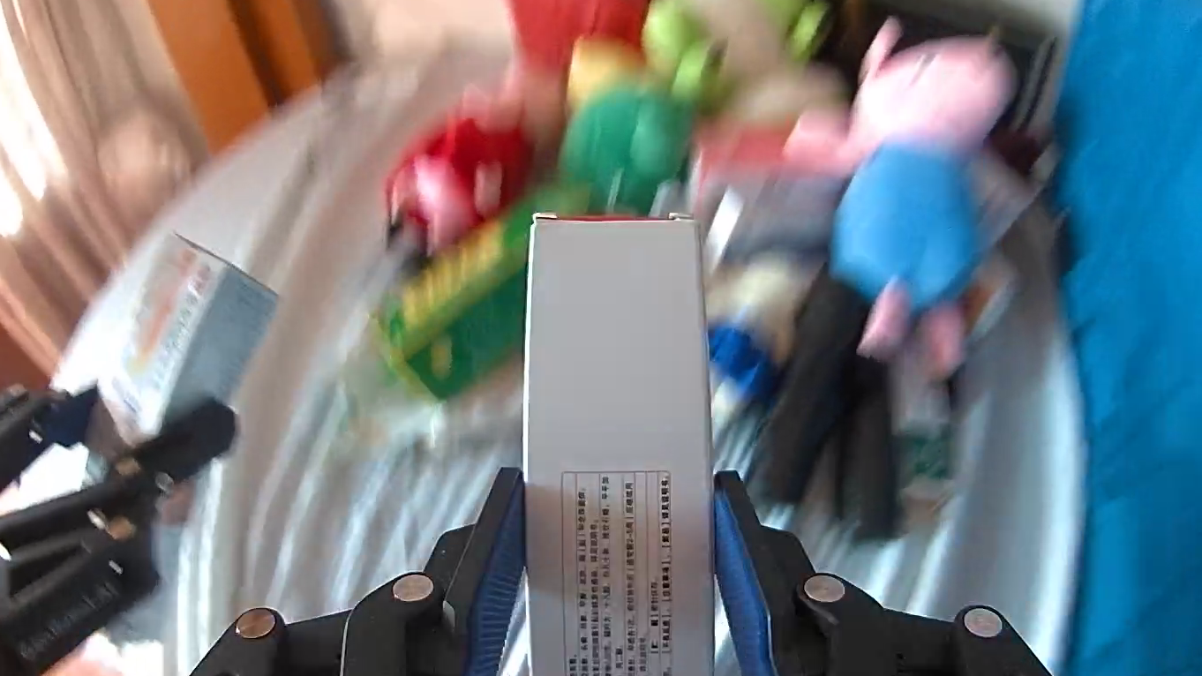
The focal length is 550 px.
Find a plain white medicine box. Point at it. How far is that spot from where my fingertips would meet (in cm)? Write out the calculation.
Where the fingertips would meet: at (624, 491), depth ≈ 12.9 cm
Plain white medicine box: at (618, 474), depth ≈ 10.8 cm
Forward = object depth − fingertip depth = 10.8 − 12.9 = -2.1 cm
Right of the fingertips ≈ -0.1 cm
Down from the fingertips ≈ -1.0 cm
Straight-line distance = √(forward² + right² + down²) = √((-2.1)² + (-0.1)² + (-1.0)²) = 2.3 cm
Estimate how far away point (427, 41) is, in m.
0.749
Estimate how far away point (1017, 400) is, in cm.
28.8
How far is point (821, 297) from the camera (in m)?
0.302
